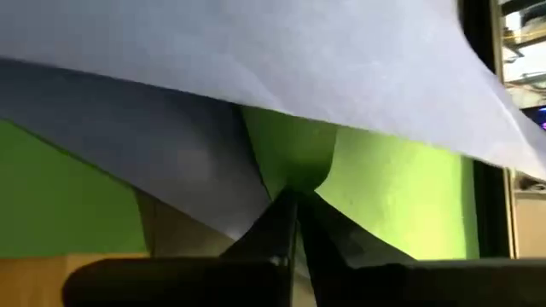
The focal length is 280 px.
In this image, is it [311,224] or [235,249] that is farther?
[311,224]

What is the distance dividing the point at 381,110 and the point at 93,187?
136 mm

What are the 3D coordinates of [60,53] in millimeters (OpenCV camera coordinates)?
(-57, -27, 73)

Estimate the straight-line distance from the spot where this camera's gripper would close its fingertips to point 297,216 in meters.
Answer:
0.019

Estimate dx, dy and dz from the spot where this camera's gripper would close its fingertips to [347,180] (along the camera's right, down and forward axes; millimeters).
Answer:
(26, -6, 26)

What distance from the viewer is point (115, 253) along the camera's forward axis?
7.8 centimetres

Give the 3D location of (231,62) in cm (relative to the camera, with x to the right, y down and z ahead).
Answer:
(-1.5, -3.4, 10.2)

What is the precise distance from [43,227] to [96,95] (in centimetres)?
3.7

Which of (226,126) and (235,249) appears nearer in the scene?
(235,249)

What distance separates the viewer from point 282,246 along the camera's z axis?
6.3 cm

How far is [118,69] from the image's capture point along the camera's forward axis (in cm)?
8.1

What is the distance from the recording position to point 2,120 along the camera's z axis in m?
0.066

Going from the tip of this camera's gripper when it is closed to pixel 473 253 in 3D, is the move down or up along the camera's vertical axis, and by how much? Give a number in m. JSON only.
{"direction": "down", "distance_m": 0.061}

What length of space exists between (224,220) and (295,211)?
28 mm

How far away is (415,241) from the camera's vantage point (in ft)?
0.552

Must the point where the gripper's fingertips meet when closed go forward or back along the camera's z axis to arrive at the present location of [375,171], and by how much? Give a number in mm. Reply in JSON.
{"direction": "forward", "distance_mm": 40}

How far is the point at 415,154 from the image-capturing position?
0.174 meters

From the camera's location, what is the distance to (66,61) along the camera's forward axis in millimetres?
74

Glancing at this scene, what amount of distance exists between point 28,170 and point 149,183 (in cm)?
2.9

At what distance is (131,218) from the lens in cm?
8.1

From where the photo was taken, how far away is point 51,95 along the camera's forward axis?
0.071 metres

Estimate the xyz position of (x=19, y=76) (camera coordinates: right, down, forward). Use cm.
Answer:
(-6.3, -1.9, 6.8)

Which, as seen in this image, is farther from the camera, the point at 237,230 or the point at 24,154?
the point at 237,230

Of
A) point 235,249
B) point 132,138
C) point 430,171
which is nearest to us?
point 235,249

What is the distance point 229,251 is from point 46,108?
0.198 ft

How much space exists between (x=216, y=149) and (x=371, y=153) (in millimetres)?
88

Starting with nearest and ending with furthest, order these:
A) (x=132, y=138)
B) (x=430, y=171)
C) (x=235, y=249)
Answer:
(x=235, y=249)
(x=132, y=138)
(x=430, y=171)
